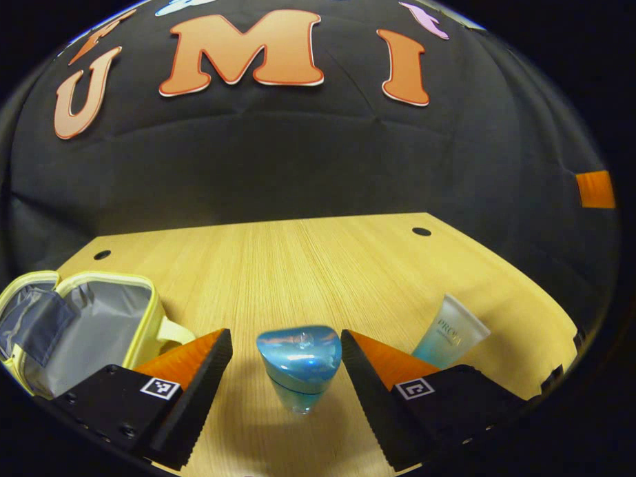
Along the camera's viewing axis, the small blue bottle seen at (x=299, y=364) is 94 mm out.
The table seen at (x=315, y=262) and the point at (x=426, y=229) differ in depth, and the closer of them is the table seen at (x=315, y=262).
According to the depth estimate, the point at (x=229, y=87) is 355 mm from the camera.
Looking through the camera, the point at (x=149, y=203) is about 448 mm away.
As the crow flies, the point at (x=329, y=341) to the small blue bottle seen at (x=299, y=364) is 22 mm.
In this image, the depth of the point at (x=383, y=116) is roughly 474 mm.
